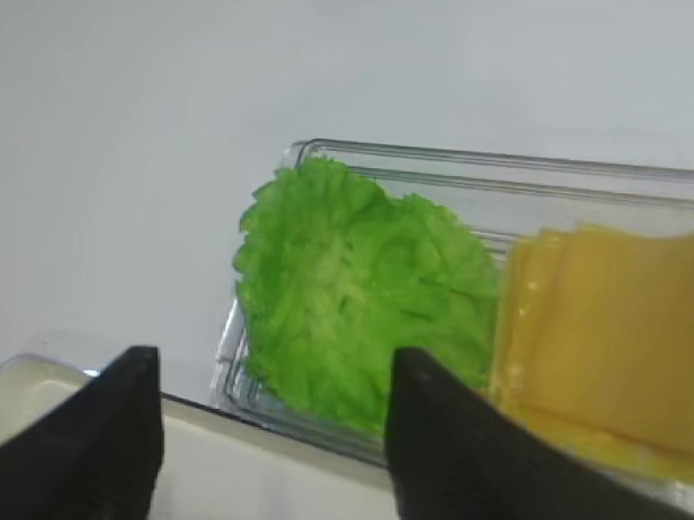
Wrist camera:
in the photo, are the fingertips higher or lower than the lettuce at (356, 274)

lower

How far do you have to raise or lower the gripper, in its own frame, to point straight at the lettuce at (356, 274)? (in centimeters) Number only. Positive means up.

-5.2

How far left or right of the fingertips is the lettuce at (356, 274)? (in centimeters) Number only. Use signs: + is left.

-4.0

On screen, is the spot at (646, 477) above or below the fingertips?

below

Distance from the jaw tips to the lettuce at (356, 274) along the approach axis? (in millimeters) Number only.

183

